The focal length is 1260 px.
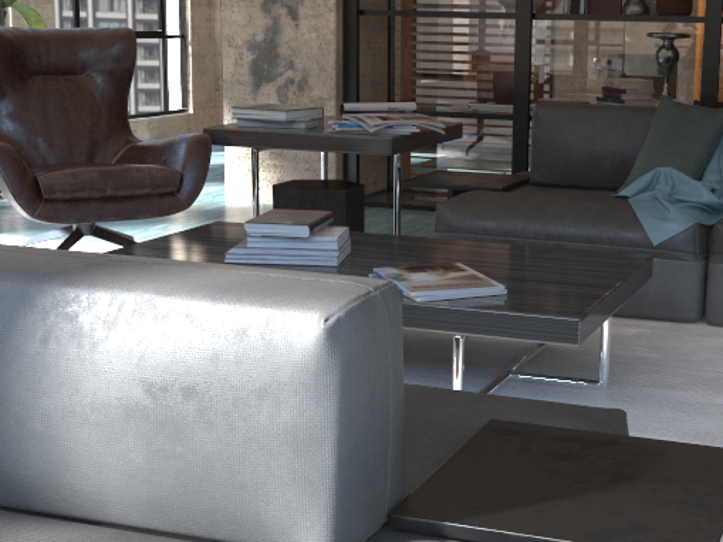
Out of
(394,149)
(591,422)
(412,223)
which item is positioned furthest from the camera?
(412,223)

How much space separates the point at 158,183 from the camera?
4806mm

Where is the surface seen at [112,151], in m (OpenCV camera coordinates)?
(-1.03, -0.50, 5.38)

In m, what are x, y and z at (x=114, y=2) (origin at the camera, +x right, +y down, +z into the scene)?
(-1.88, -2.06, 9.89)

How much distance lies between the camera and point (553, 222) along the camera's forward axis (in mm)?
4352

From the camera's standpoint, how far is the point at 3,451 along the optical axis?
1.66 meters

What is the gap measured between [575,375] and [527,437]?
1.72 m

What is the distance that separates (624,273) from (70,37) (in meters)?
2.88

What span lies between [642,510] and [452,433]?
0.42 m

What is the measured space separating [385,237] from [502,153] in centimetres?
316

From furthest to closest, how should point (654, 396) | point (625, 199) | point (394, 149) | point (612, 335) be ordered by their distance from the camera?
point (394, 149) → point (625, 199) → point (612, 335) → point (654, 396)

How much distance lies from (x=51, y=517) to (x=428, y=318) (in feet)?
5.02

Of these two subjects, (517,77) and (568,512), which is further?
(517,77)

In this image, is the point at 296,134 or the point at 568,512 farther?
the point at 296,134

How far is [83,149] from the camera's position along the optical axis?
533 cm

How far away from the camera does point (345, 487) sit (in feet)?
4.98

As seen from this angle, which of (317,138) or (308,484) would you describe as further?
(317,138)

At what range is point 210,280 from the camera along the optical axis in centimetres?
160

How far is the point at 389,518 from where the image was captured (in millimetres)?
1614

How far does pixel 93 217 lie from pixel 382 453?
333cm

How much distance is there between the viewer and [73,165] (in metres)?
4.95

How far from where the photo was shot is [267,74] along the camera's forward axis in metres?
6.79

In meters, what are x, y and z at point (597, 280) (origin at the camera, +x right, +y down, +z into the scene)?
(0.64, 0.03, 3.39)
